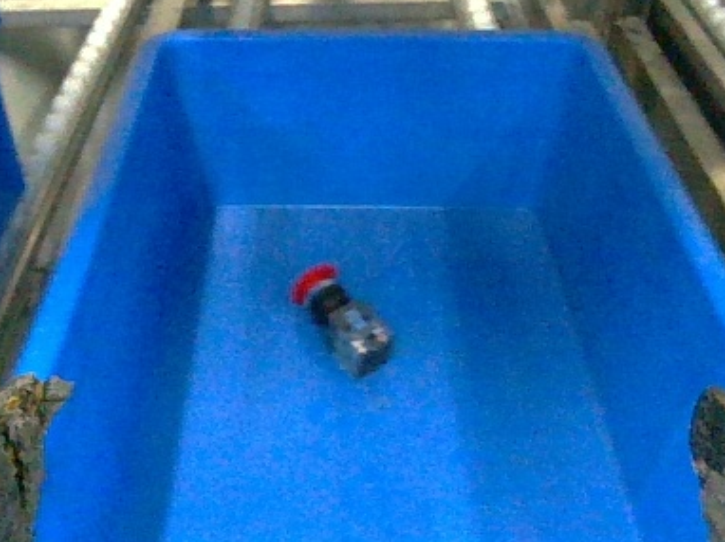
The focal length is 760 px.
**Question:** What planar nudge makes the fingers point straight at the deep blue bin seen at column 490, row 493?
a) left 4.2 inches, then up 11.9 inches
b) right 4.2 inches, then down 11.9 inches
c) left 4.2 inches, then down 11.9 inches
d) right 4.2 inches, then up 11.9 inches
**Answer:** b

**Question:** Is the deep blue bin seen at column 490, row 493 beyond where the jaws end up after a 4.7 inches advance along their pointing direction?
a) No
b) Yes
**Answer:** b

